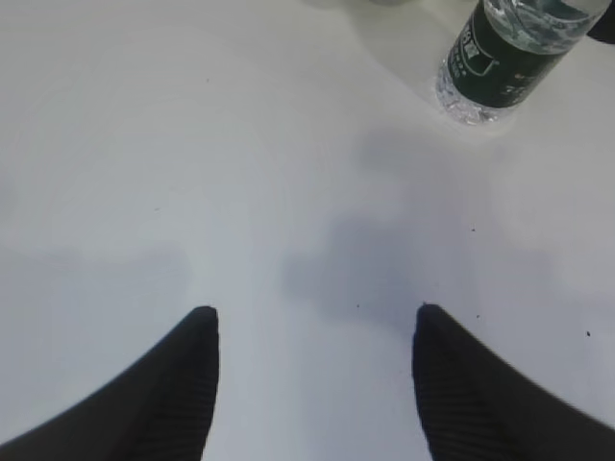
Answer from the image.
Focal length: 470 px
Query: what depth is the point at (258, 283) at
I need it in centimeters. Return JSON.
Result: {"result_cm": 29}
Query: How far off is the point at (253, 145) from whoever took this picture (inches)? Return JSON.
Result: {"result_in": 13}
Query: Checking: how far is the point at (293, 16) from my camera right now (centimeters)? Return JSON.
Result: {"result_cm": 36}
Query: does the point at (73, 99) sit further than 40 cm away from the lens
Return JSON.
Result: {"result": false}
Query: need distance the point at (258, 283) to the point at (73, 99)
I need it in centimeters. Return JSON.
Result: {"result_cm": 18}
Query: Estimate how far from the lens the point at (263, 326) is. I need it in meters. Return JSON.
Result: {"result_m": 0.28}
